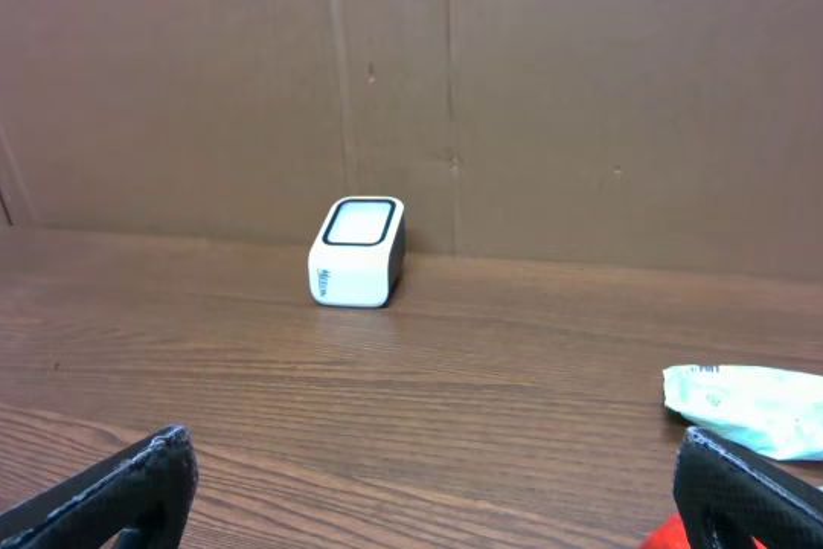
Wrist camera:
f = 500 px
Which way is the green packet from the fingertips, left or right, and how far?
A) 9.4 inches right B) 9.4 inches left
Answer:
A
how far ahead along the gripper direction is the green packet
A) 7.2 inches B) 2.0 inches C) 1.1 inches D) 3.8 inches
Answer:
A
